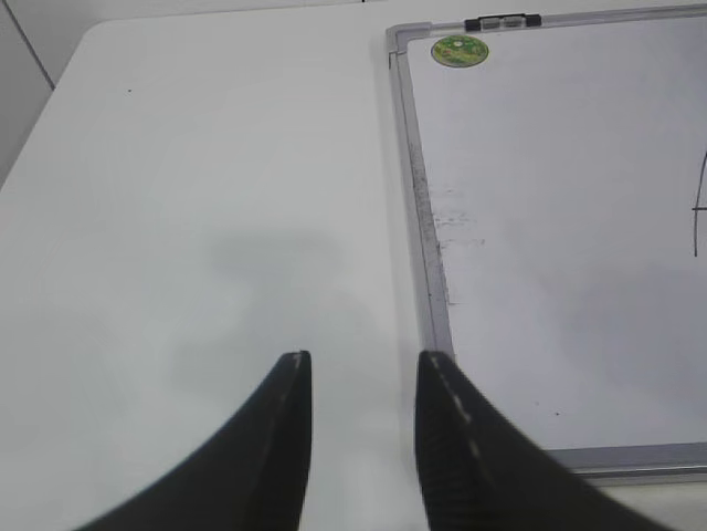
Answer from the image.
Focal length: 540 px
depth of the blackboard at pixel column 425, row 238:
16in
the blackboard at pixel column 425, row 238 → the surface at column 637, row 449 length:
7in
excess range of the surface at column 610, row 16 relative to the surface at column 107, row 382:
9in
